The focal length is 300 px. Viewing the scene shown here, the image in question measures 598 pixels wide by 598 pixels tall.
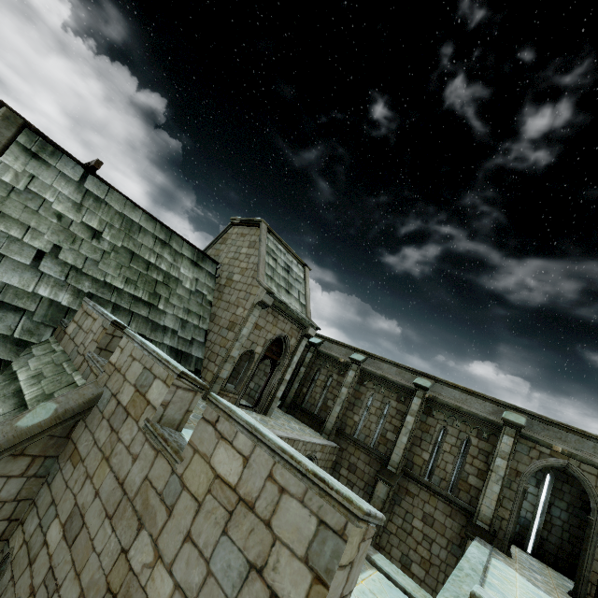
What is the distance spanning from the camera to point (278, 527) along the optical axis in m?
2.81

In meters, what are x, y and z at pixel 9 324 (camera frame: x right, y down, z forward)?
(-7.23, 0.64, 7.47)

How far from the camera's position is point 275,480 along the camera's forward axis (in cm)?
304

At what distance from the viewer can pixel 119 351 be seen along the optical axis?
19.3 ft

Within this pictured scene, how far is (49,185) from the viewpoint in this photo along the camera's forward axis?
9.23m

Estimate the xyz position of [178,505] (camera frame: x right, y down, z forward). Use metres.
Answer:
(-1.42, 2.43, 3.53)

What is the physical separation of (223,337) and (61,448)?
7.19 meters

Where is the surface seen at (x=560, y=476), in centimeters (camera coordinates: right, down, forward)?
(1156, 788, 1323)

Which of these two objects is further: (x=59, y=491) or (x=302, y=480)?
(x=59, y=491)

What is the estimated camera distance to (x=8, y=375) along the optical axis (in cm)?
654

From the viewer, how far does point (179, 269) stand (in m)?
12.8

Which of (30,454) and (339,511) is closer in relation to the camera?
(339,511)

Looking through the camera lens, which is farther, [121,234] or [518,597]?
[121,234]

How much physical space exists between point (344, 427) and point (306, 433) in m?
2.41

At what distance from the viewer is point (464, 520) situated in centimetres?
1194

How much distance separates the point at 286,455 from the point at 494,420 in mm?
13217

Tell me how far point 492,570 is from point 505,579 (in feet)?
1.04

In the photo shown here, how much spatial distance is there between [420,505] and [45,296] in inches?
626

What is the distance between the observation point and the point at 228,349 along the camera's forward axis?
11.8 metres

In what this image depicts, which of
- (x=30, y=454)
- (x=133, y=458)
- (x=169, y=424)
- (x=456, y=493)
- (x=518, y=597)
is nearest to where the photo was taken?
(x=133, y=458)

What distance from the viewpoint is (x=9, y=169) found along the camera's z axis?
8430mm

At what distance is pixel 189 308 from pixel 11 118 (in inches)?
310

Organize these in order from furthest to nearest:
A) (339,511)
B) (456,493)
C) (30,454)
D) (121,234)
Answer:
(456,493) → (121,234) → (30,454) → (339,511)
